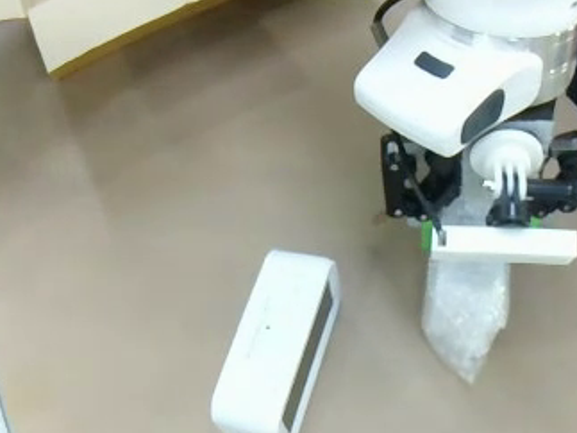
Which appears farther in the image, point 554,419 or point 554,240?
point 554,419

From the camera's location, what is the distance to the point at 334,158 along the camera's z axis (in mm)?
594

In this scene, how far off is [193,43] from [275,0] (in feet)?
0.363

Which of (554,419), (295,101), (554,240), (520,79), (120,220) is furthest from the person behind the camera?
(295,101)

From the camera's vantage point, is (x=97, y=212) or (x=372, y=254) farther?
(x=97, y=212)

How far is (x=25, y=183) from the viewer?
0.629m

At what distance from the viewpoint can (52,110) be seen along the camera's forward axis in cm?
68.4

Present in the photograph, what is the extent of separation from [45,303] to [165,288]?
0.113 m

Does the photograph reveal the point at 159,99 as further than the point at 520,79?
Yes

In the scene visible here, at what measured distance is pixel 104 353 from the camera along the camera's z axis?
1.681 feet

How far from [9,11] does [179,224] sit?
0.311 m

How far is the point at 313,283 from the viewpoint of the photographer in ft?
1.454

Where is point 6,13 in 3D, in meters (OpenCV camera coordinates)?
(-0.301, -0.220, 0.626)

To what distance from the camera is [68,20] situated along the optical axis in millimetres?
596

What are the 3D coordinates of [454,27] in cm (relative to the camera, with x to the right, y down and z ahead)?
(8.2, -9.9, 31.9)

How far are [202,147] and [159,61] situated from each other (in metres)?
0.146

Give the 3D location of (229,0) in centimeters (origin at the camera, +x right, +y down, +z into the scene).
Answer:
(-7.5, -25.8, 75.0)

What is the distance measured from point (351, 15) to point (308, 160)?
0.705ft

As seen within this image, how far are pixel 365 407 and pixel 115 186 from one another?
0.316m

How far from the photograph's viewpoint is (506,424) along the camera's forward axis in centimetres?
43.9

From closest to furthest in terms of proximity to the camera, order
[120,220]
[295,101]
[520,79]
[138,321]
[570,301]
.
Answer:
[520,79] → [570,301] → [138,321] → [120,220] → [295,101]

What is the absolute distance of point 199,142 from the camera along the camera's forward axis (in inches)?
24.63

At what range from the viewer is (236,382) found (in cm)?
40.9
